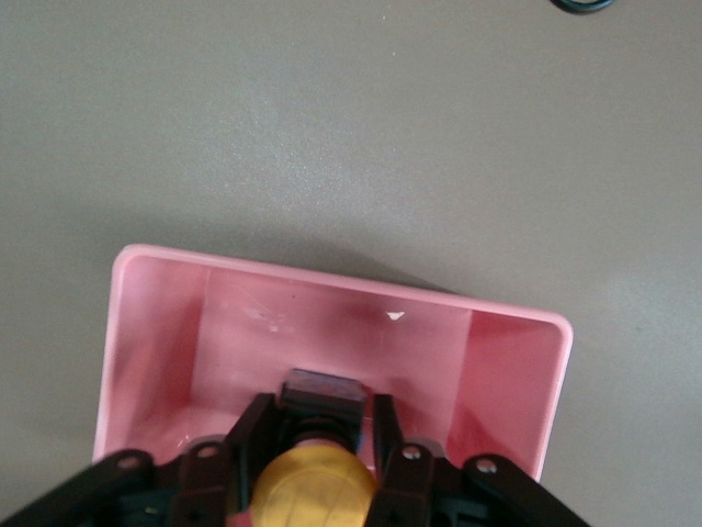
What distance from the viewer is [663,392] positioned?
215 millimetres

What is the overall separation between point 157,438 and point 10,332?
0.306ft

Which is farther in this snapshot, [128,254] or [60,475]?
[60,475]

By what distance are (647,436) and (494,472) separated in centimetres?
16.5

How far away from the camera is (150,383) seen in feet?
0.505

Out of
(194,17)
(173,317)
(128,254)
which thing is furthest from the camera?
(194,17)

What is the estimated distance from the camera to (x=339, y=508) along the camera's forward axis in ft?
0.391

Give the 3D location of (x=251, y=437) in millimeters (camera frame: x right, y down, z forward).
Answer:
(-31, 53, 130)

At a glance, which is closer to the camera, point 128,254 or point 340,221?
point 128,254

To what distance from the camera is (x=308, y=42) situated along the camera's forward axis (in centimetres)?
19.0

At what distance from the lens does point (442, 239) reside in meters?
0.201

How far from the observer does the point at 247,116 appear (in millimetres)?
191

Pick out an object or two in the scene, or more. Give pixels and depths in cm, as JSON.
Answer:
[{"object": "yellow button", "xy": [310, 483], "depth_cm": 12.0}]

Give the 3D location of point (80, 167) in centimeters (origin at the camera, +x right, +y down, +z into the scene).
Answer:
(-12.3, -4.4, 18.9)

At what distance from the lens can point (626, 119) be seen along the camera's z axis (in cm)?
20.1

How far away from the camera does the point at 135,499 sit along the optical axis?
10.1cm

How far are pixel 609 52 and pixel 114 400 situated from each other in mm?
250

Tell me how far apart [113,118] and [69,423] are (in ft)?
0.472
